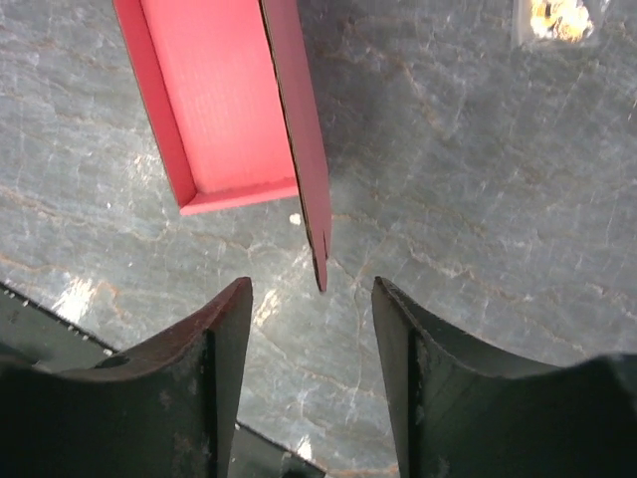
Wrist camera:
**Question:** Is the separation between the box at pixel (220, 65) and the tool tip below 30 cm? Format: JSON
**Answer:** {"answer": true}

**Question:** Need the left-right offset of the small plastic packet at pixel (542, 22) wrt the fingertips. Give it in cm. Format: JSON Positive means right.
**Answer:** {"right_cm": 12.0}

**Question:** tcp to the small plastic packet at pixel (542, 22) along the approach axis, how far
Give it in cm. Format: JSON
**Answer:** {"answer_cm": 12.9}

